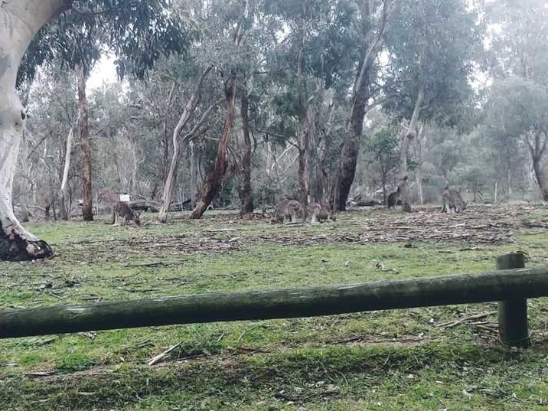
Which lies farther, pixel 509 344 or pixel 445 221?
pixel 445 221

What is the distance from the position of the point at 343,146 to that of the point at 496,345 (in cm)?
1966

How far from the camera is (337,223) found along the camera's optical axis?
1591cm

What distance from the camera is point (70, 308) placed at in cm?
307

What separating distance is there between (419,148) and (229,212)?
67.5 ft

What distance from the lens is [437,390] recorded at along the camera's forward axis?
325 cm

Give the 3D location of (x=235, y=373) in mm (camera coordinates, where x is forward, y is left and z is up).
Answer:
(3464, 261, -1134)

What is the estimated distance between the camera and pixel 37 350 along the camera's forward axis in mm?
3870

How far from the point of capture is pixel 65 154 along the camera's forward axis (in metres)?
29.7

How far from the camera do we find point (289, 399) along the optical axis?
316 centimetres

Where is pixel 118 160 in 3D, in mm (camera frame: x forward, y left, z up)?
(41415, 12662, 3672)

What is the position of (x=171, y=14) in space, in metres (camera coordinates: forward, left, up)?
(12.70, 2.56, 4.73)

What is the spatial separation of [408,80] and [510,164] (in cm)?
1782

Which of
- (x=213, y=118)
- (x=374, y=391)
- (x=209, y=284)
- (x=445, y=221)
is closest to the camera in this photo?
(x=374, y=391)

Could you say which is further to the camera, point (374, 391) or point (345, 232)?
point (345, 232)

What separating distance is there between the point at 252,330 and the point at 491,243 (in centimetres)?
607

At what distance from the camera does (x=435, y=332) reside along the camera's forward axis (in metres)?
4.12

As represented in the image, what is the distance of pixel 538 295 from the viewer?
3.56 metres

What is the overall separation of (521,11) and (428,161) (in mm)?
14067

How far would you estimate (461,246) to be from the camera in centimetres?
863

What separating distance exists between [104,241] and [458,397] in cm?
983

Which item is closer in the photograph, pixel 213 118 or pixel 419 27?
pixel 419 27

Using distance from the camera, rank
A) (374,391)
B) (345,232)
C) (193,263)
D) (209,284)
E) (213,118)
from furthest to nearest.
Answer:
(213,118) → (345,232) → (193,263) → (209,284) → (374,391)
